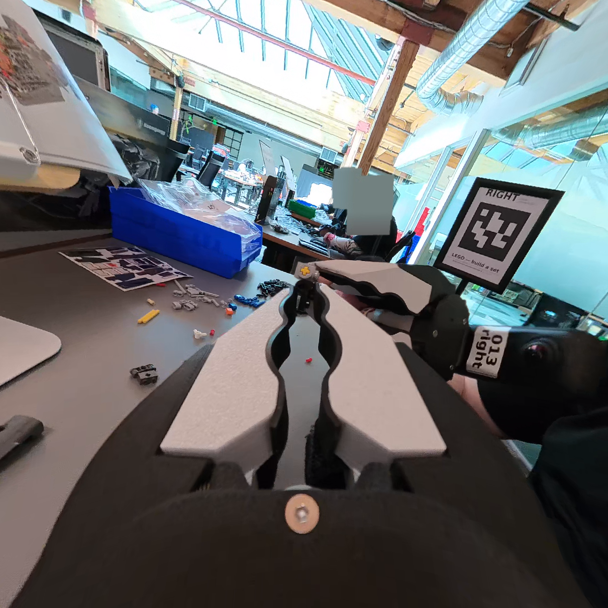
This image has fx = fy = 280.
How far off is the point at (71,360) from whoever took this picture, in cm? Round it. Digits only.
28

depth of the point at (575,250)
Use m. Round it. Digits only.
2.87

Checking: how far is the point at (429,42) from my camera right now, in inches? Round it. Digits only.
136

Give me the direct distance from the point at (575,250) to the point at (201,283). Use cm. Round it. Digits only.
375

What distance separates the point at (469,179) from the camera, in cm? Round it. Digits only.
390

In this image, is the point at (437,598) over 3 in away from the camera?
no

